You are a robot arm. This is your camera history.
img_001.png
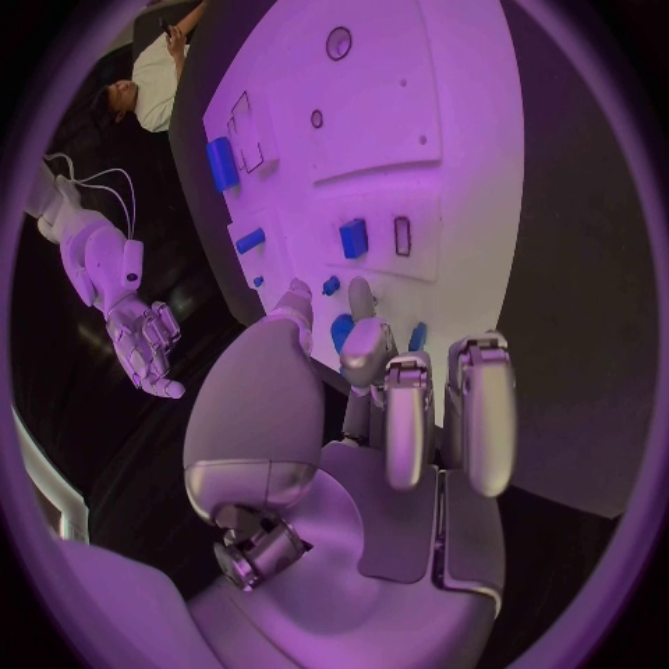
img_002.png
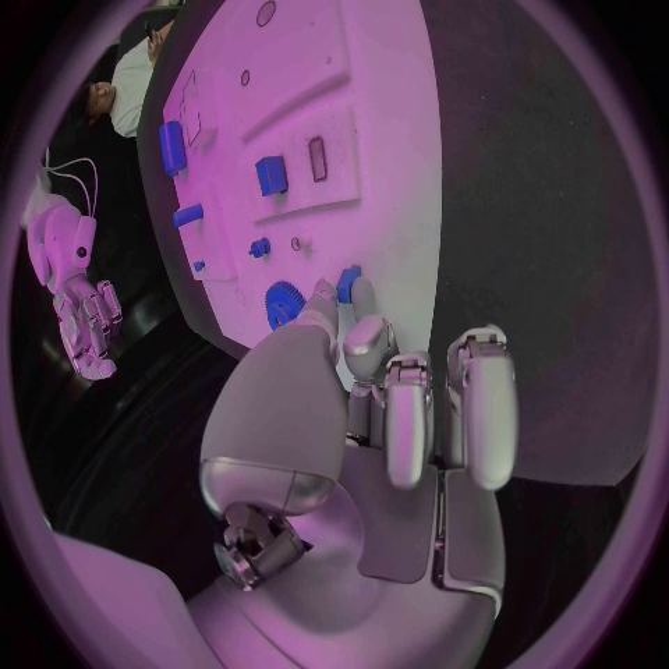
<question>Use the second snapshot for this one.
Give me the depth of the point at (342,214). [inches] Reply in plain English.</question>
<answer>The camera sees the point at (342,214) at a depth of 5.1 inches.</answer>
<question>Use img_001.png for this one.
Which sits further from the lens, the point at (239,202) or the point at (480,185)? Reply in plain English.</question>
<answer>Between the point at (480,185) and the point at (239,202), the more distant from the lens is the point at (239,202).</answer>
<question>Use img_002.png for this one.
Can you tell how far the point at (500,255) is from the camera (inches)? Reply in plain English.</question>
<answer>The z-distance from the camera to the point at (500,255) is 3.5 inches.</answer>
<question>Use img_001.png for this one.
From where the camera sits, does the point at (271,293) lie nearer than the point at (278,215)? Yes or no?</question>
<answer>No</answer>
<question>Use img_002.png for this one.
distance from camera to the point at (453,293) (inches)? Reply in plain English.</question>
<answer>Measured from the camera, the point at (453,293) is 4.6 inches away.</answer>
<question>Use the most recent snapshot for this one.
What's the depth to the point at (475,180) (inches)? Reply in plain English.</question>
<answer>The camera is separated from the point at (475,180) by 3.1 inches.</answer>
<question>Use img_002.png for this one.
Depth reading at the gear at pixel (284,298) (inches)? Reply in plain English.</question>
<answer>From where the picture was taken, the gear at pixel (284,298) is about 7.3 inches away.</answer>
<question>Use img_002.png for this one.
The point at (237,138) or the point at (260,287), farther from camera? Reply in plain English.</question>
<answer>Between the point at (260,287) and the point at (237,138), the one that lies farther from the camera is the point at (260,287).</answer>
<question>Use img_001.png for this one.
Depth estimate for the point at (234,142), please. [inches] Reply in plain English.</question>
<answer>The point at (234,142) appears at a camera distance of 6.8 inches.</answer>
